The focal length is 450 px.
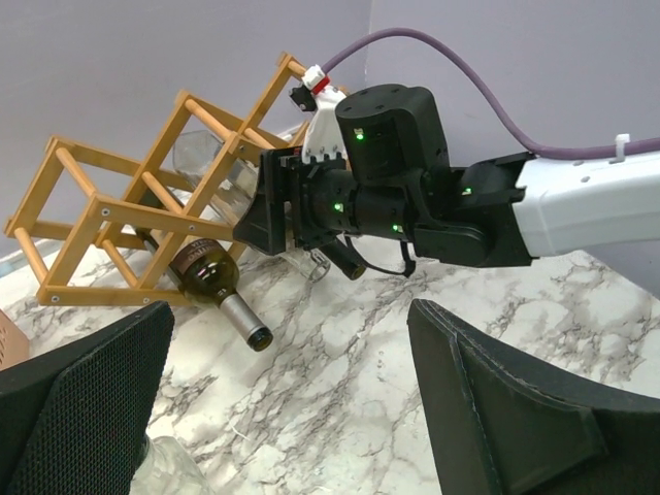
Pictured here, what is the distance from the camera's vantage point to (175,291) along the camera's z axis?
1.765 feet

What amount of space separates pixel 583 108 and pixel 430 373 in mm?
667

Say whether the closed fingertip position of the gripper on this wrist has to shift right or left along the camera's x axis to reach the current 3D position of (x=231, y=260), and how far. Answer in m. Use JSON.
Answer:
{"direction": "left", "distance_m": 0.109}

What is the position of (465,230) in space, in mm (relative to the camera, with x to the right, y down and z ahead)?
(96, -12, 323)

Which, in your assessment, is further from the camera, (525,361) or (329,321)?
(329,321)

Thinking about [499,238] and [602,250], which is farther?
[602,250]

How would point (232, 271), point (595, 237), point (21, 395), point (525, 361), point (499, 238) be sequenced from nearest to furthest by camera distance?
point (21, 395)
point (525, 361)
point (595, 237)
point (499, 238)
point (232, 271)

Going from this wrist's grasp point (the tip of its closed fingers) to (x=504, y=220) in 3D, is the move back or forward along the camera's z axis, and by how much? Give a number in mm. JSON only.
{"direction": "forward", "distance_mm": 160}

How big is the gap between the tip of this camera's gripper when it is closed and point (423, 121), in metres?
0.22

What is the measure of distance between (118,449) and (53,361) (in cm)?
2.9

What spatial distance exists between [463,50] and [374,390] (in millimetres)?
572

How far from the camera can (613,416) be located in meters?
0.05

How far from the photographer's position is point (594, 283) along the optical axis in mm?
666

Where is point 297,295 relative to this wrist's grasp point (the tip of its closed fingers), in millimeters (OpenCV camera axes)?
(-33, 47, 478)

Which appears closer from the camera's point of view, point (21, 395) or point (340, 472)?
point (21, 395)

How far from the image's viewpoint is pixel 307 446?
1.619ft

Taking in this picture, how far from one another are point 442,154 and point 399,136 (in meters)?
0.05

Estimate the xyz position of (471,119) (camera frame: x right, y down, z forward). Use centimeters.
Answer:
(25.2, -22.9, 80.8)

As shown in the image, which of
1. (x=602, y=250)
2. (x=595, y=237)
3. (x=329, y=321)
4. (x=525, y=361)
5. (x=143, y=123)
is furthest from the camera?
(x=602, y=250)

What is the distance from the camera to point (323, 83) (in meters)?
0.40

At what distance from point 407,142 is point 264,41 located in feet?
1.70

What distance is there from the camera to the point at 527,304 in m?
0.64

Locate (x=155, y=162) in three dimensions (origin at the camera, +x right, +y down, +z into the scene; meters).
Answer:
(-0.217, -0.105, 0.544)

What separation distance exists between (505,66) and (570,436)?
2.496 ft

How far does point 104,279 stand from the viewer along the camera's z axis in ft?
2.06

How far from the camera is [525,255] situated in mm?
317

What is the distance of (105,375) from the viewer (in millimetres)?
97
